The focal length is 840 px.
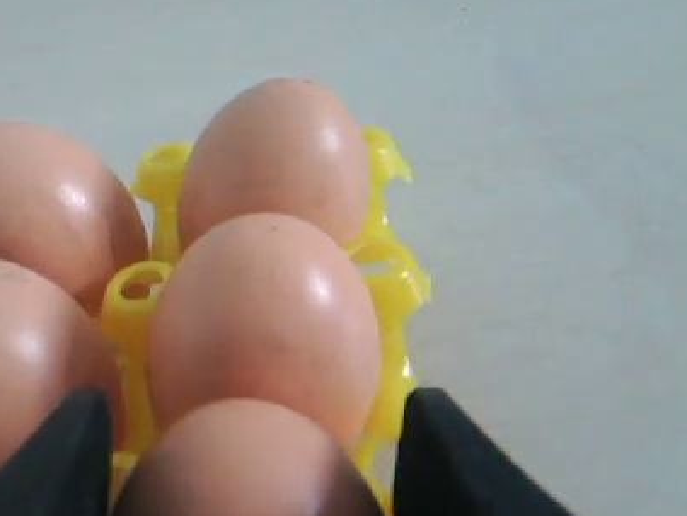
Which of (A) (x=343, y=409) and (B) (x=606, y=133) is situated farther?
(B) (x=606, y=133)

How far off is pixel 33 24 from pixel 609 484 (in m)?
0.314

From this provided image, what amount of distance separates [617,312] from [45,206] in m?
0.139

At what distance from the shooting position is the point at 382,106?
29.1 cm

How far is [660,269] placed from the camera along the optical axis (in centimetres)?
22.4

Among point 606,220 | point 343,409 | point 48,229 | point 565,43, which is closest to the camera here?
point 343,409

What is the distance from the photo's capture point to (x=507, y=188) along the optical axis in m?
0.253

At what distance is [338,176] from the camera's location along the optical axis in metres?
0.177

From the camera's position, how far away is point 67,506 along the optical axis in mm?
82

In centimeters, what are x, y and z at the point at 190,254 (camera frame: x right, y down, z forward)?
(-2.8, -0.1, 15.0)

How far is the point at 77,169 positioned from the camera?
0.185 metres

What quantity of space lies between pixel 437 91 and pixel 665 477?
0.508 feet

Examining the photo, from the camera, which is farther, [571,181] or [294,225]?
[571,181]

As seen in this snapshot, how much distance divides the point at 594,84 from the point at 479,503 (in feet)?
0.745

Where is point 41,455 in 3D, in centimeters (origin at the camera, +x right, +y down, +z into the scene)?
(-3.2, 2.1, 8.7)

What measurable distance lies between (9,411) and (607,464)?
122 mm

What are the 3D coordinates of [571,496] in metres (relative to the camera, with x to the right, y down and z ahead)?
(0.047, 0.049, 0.182)

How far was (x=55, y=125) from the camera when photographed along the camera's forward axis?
309 millimetres

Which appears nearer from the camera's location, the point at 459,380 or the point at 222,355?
the point at 222,355

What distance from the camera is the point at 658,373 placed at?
0.660 feet

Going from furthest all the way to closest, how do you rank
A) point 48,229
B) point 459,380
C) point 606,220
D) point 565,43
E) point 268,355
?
point 565,43
point 606,220
point 459,380
point 48,229
point 268,355

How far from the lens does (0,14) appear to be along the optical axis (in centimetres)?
38.5

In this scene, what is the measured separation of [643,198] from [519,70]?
0.246 ft
